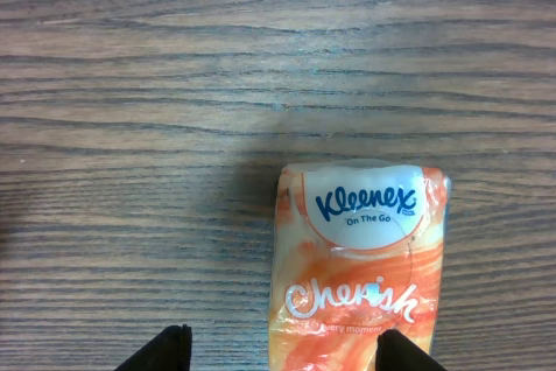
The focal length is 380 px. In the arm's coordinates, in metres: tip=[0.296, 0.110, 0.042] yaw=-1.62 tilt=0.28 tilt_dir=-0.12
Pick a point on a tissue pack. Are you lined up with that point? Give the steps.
Tissue pack: at (365, 274)
Spot straight below the gripper: (284, 306)
Error right in the image ~ 0.024 m
Error up in the image ~ 0.011 m
Image right, in the arm's axes = (cos(yaw), sin(yaw)) = (cos(-1.62), sin(-1.62)) = (-0.049, -0.999)
Image up, in the arm's axes = (-sin(yaw), cos(yaw)) = (0.999, -0.049)
Move = error right * image right + error up * image up = 0.024 * (-0.049, -0.999) + 0.011 * (0.999, -0.049) = (0.010, -0.025) m
Target = tip + move = (0.296, 0.110) + (0.010, -0.025) = (0.306, 0.085) m
Distance to move = sqrt(0.010**2 + (-0.025)**2) = 0.027 m
Lined up (within 0.02 m)? 0.027 >= 0.02, so no
